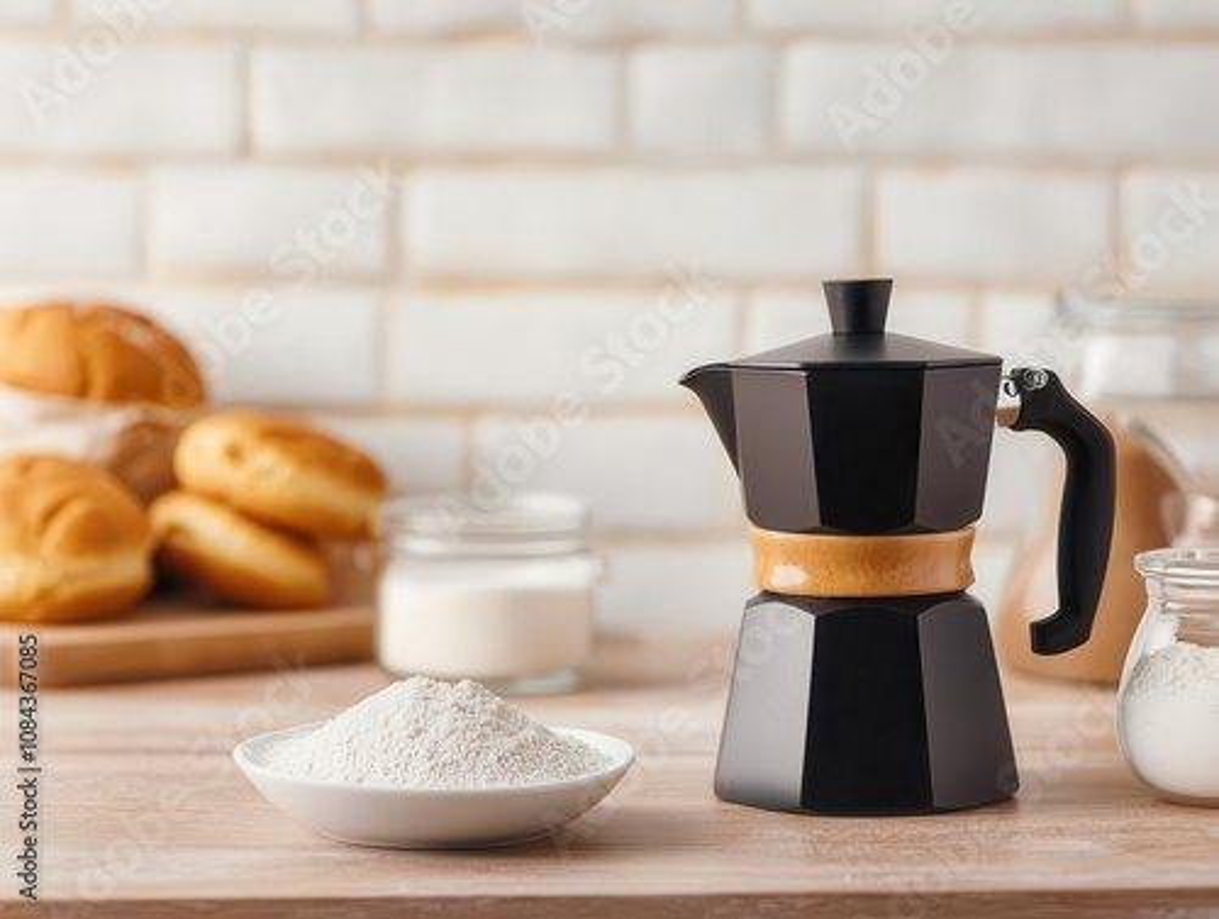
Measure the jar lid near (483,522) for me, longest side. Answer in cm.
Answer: ~8.4 centimeters
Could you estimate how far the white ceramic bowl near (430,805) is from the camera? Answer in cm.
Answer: ~92.2 centimeters
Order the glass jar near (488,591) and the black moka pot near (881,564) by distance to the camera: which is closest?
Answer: the black moka pot
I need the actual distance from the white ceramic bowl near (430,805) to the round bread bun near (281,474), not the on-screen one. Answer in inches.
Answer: ~13.5 inches
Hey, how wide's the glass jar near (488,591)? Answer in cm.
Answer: ~8.7 centimeters
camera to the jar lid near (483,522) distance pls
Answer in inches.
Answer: ~47.3 inches
